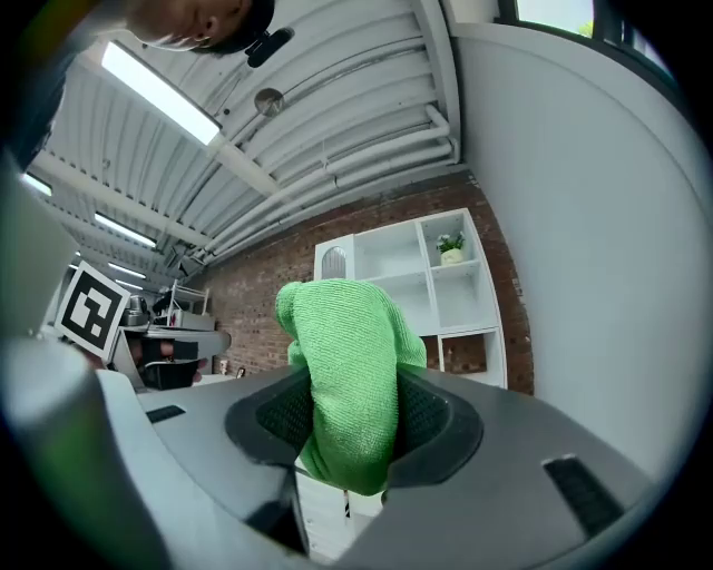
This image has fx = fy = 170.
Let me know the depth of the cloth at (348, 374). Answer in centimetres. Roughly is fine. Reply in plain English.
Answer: Along the camera's viewing axis, the cloth at (348, 374) is 8 cm out.
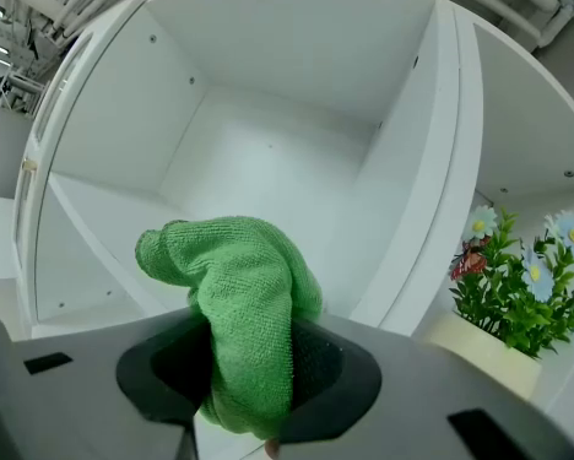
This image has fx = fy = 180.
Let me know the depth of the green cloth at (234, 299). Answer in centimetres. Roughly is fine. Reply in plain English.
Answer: Along the camera's viewing axis, the green cloth at (234, 299) is 8 cm out.
